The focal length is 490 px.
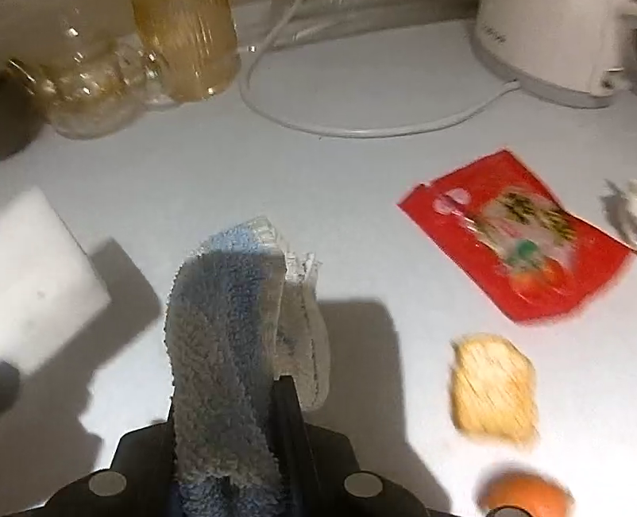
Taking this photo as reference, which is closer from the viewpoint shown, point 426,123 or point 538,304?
point 538,304

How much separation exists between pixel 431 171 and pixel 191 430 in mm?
252

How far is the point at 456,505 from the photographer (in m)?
0.182

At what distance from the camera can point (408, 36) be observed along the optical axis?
1.411ft

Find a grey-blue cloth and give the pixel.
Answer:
(235, 351)

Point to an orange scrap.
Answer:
[529, 502]

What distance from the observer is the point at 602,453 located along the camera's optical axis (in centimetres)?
19.2

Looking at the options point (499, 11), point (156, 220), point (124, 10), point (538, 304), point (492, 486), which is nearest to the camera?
point (492, 486)

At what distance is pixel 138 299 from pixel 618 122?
1.304 ft

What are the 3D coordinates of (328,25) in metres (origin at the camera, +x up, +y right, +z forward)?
(0.218, 0.016, 0.424)

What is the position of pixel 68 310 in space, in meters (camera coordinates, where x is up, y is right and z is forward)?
(-0.018, -0.087, 0.155)

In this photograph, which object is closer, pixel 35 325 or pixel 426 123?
pixel 35 325

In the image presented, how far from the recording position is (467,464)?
0.635 ft

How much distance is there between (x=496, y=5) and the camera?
35.4cm

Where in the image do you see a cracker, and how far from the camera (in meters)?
[493,383], 0.206 meters

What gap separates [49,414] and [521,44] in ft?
1.370

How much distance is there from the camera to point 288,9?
404mm

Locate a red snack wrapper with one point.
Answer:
[521, 240]

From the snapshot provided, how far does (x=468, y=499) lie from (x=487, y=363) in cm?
6.2

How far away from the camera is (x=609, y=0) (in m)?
0.282

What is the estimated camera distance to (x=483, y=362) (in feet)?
0.697
